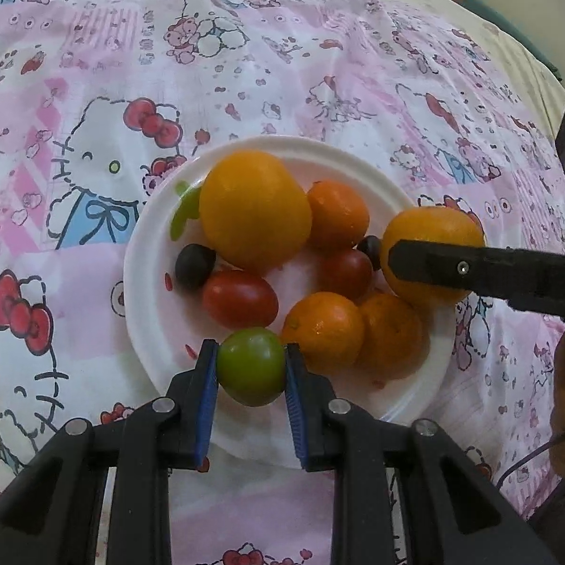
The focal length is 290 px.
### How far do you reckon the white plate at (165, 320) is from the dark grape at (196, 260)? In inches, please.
1.3 inches

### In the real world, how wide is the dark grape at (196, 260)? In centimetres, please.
1.9 centimetres

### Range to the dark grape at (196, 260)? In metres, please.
0.144 metres

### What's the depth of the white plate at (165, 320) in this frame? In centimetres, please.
13.8 centimetres

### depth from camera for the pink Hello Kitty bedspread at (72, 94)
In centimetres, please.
17.3 centimetres

